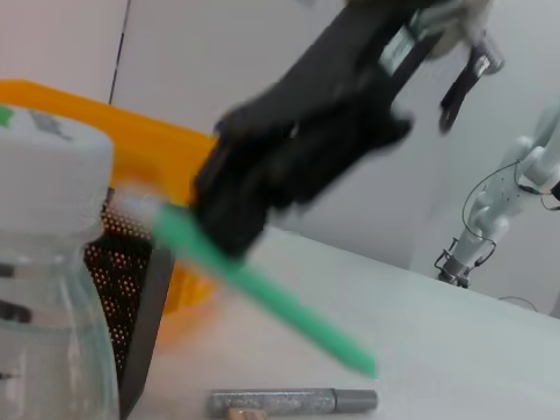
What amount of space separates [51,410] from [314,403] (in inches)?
11.67

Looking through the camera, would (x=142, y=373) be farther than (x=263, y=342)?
No

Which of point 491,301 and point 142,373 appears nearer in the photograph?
point 142,373

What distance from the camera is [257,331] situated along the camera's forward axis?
0.52 metres

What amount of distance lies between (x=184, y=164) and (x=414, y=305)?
10.39 inches

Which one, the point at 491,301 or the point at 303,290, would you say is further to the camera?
the point at 491,301

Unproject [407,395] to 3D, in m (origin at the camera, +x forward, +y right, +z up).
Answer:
(0.477, 0.086, -0.125)

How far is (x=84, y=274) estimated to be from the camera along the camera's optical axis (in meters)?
0.14

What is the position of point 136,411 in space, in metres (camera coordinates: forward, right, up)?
(0.377, -0.076, -0.107)

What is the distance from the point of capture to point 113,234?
0.991 feet

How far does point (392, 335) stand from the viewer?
1.884 feet

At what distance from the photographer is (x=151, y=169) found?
42.2 cm

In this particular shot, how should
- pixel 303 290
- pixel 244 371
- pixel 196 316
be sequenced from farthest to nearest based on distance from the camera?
1. pixel 303 290
2. pixel 196 316
3. pixel 244 371

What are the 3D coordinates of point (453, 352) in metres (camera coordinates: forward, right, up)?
(0.575, 0.142, -0.116)

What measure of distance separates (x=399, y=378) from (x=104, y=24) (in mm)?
515

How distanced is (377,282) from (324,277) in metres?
0.06

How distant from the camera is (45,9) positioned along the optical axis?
2.213ft

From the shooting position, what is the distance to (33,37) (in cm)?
66.7

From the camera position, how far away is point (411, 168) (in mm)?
804

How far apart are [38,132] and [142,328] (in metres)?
0.23

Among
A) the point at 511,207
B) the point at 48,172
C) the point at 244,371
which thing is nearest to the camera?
the point at 48,172

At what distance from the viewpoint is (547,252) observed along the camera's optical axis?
236.3cm

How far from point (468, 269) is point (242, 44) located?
4.206 feet
